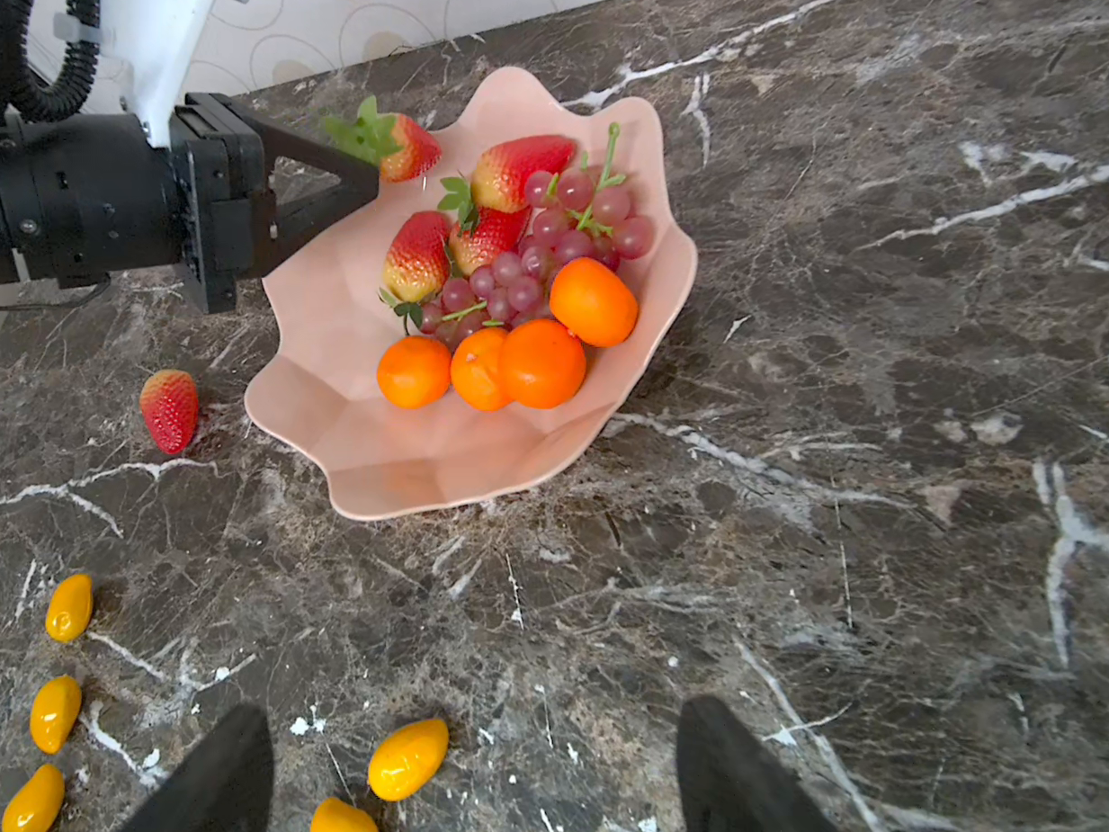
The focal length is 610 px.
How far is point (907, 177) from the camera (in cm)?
30.5
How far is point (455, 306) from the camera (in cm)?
35.1
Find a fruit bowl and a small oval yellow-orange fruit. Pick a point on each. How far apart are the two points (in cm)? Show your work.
Fruit bowl: at (443, 454), depth ~ 31.9 cm
Small oval yellow-orange fruit: at (407, 758), depth ~ 26.7 cm
Difference in the image plane ~ 12.0 cm
Depth difference = 31.9 - 26.7 = 5.2 cm
Straight-line distance = sqrt(difference in the image plane**2 + depth difference**2) = sqrt(12.0**2 + 5.2**2) = 13.1 cm
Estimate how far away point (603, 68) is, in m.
0.422
